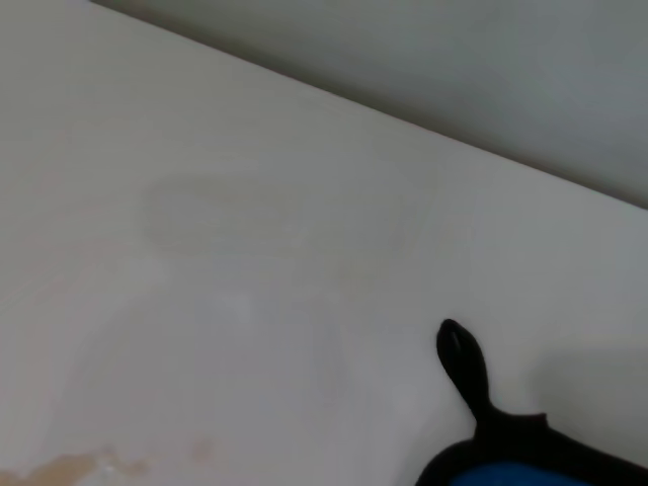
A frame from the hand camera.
What's nearer the camera in this picture, point 367,234 or the stains at 75,468?
Answer: The stains at 75,468.
What's nearer the camera in this picture, point 327,141 or point 322,303?
Answer: Point 322,303.
What distance separates point 371,258 from the camera?
Answer: 31 cm.
How much distance separates the camera from point 210,163?
Answer: 34 cm.
How far does point 576,245 lie from the point of view of this shot?
Answer: 34 cm.
